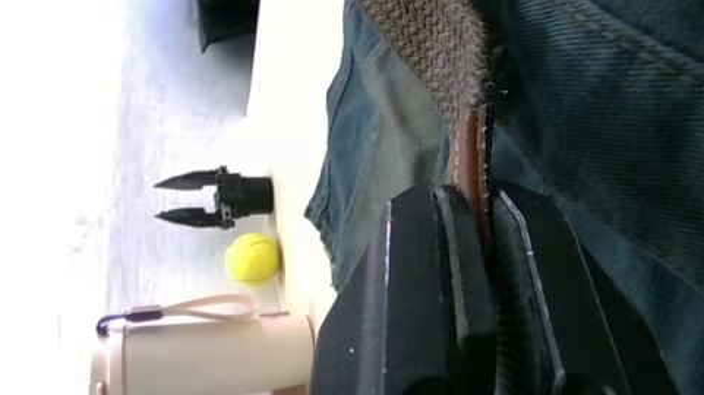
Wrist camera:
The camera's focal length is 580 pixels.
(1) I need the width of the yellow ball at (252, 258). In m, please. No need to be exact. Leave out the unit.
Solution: 0.06
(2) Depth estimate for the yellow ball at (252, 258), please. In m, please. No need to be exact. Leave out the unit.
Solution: 0.69
